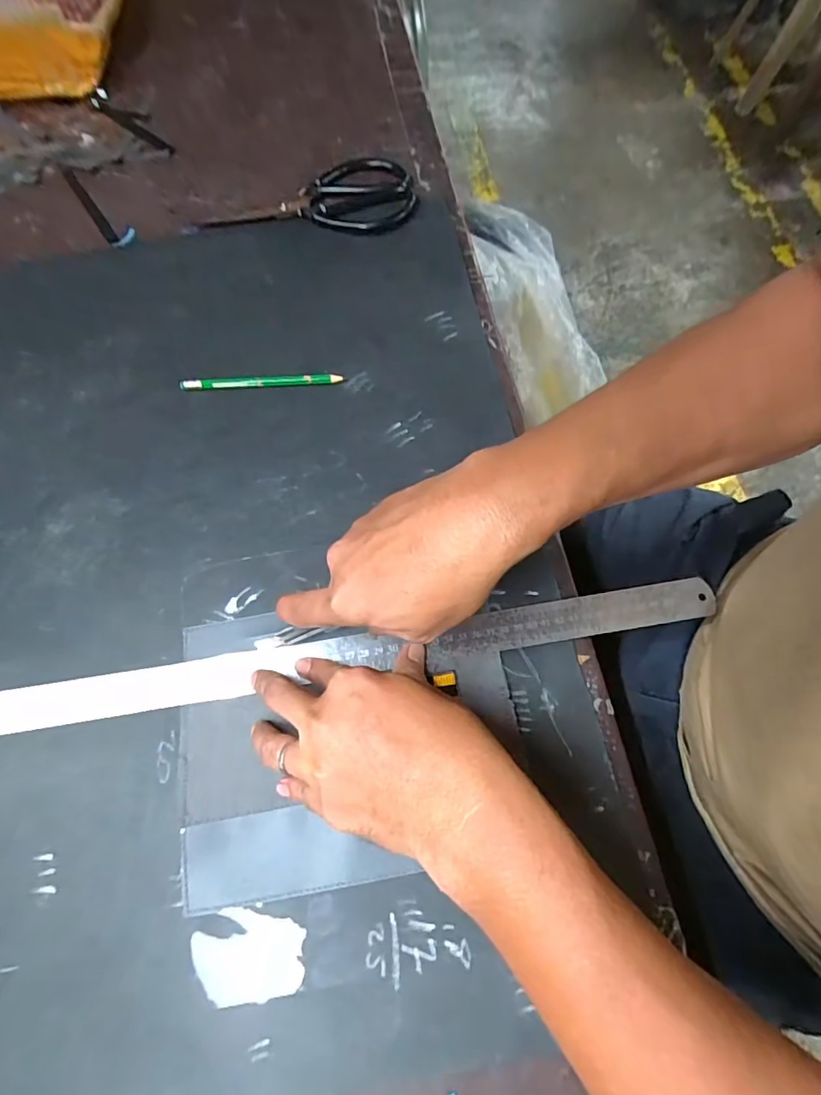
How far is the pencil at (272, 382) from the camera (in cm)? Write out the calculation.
Opposite edges: (179, 386), (344, 379)
Real size across the view ≈ 14.2 cm
Size in pixels = √((344 - 179)² + (386 - 379)²) = 165 px
Focal length ≈ 500 px
Depth = focal length × real size / size in pixels = 500 × 14.2 / 165 = 43.0 cm
